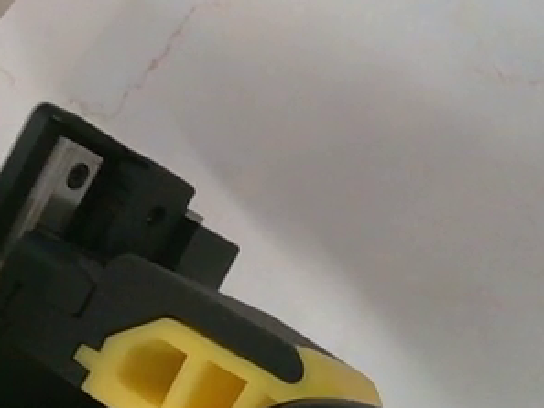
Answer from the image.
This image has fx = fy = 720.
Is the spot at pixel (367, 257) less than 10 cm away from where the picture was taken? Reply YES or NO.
NO

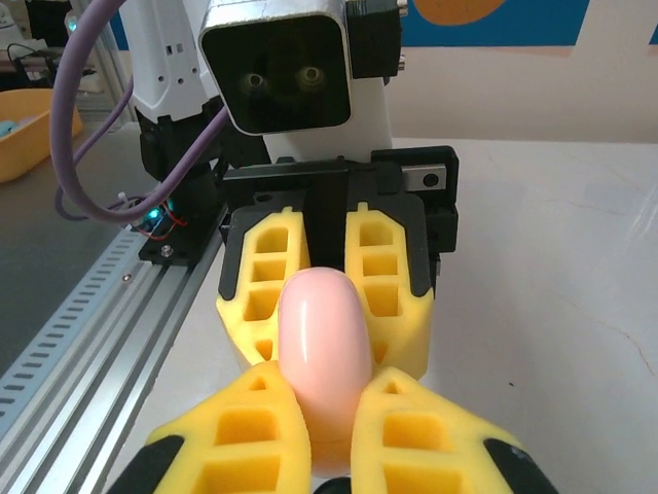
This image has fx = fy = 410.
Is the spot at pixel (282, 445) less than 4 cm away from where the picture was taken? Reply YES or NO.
NO

